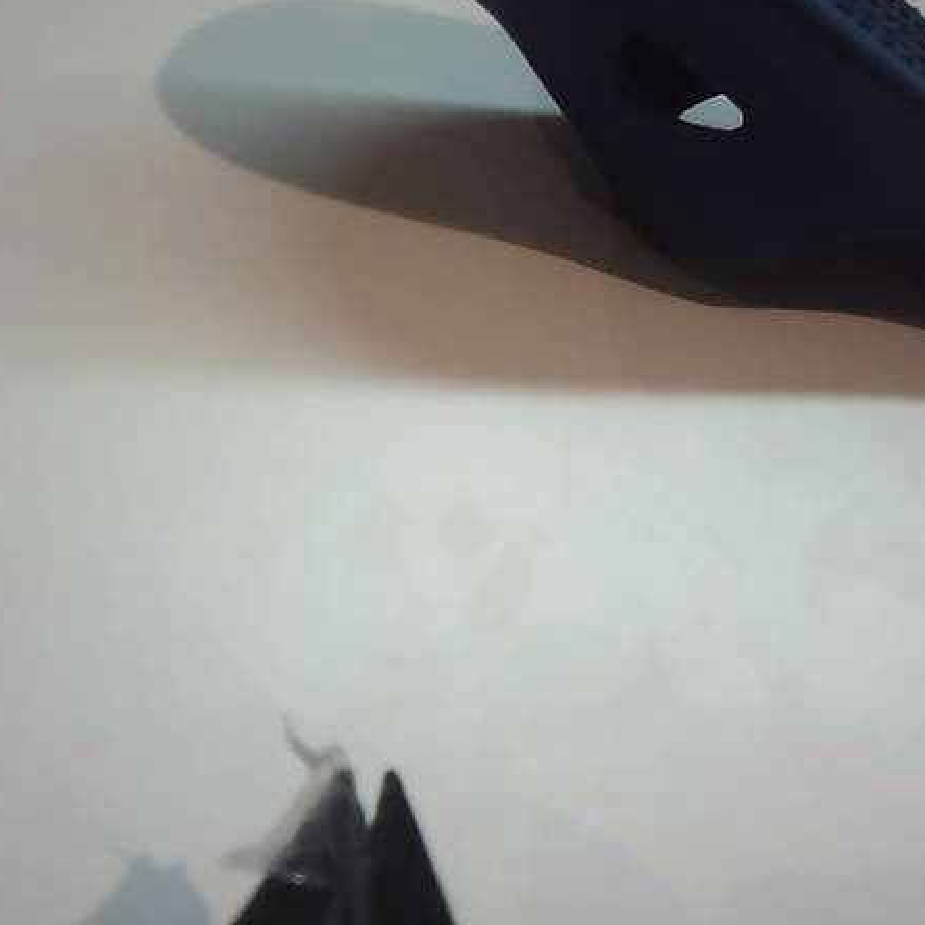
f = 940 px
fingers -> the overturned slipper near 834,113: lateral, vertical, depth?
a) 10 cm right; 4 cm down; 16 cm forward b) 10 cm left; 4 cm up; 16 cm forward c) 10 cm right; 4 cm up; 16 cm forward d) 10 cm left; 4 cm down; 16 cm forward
c)
